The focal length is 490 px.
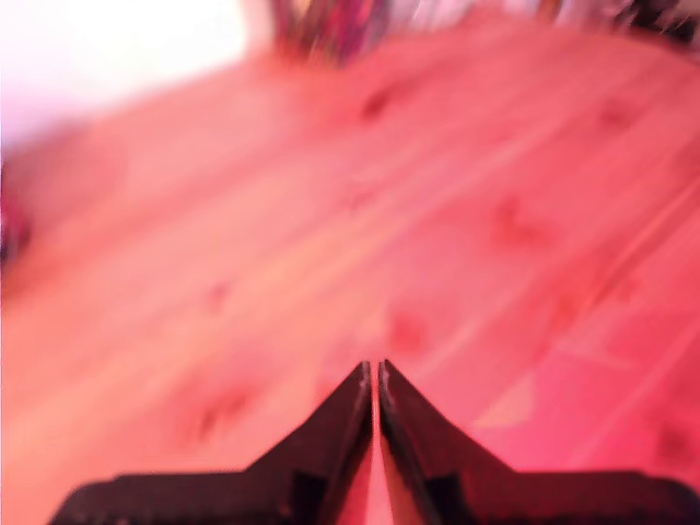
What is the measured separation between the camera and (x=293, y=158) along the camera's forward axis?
0.447 meters

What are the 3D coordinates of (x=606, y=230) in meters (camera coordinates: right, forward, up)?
(0.184, 0.361, 0.027)

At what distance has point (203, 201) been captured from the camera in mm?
414

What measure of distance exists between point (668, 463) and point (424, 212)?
223 mm

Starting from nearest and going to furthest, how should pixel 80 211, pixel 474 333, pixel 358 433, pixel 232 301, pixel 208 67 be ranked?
pixel 358 433 → pixel 474 333 → pixel 232 301 → pixel 80 211 → pixel 208 67

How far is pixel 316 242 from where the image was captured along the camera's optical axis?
373 millimetres

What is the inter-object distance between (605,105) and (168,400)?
45.1 cm

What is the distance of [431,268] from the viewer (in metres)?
0.348

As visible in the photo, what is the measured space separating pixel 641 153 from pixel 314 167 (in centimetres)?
27.6

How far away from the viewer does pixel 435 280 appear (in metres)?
0.340

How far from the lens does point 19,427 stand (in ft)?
0.944

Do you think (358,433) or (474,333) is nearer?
(358,433)

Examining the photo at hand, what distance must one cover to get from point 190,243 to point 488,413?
0.248 meters

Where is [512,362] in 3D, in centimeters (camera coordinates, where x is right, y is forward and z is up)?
(9.4, 29.4, -5.7)

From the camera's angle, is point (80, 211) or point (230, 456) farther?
point (80, 211)

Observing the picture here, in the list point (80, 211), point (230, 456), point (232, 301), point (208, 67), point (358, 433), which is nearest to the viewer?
point (358, 433)

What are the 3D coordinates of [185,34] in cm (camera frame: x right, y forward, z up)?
(-18.5, 54.7, 25.6)

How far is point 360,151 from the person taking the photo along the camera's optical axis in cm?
44.7

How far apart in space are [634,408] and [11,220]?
1.499 ft

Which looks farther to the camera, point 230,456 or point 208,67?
point 208,67

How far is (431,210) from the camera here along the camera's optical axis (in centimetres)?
38.7

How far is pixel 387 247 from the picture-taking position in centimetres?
36.4

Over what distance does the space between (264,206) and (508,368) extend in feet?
0.748
